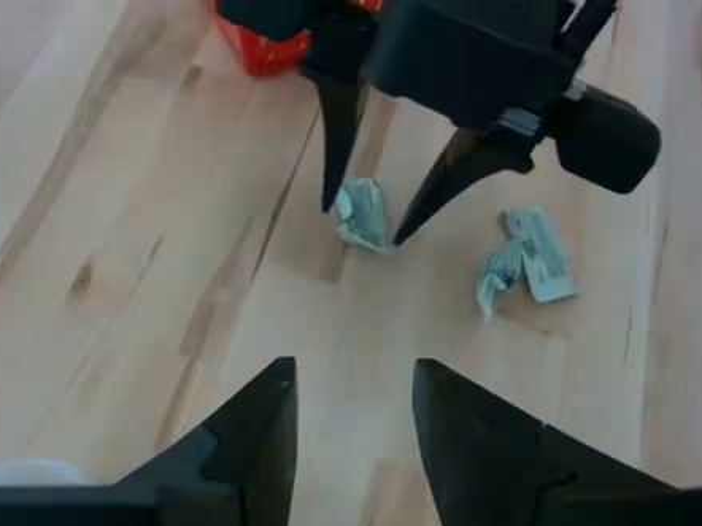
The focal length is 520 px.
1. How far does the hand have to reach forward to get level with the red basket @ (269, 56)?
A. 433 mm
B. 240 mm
B.
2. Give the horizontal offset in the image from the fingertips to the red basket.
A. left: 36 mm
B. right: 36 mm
A.
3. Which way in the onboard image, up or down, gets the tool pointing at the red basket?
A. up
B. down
A.
